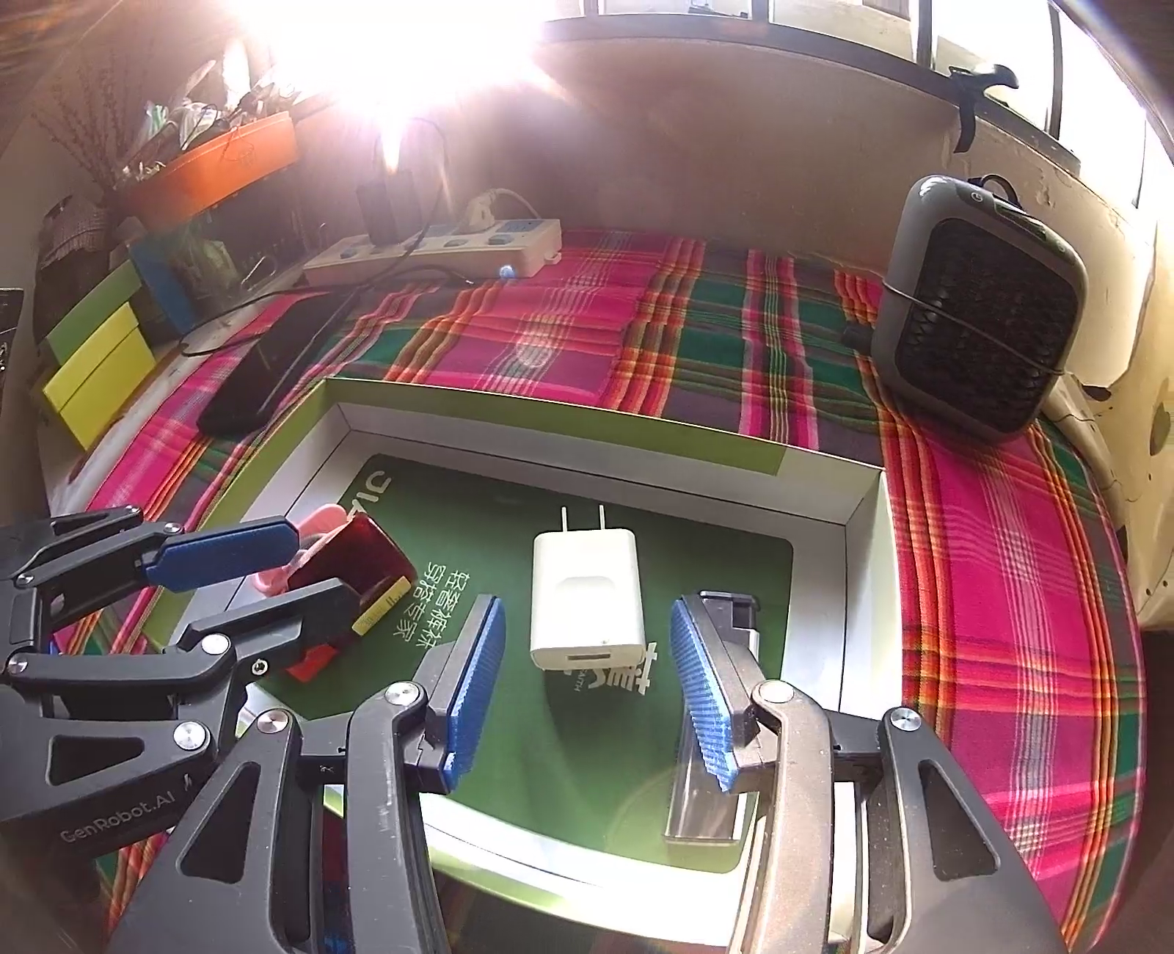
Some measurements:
1. in camera coordinates (x right, y up, z backward), what is the position of the silver lighter? use centimeters.
(3.2, -8.4, -9.7)
2. What translation vector, in centimeters, points from the camera to the white charger plug? Axes: x right, y up, z backward.
(0.1, -3.1, -12.8)
3. What are the camera-frame x, y, z coordinates of the bottle, in centimeters? The axes are x right, y up, z backward.
(-7.6, -2.4, -13.4)
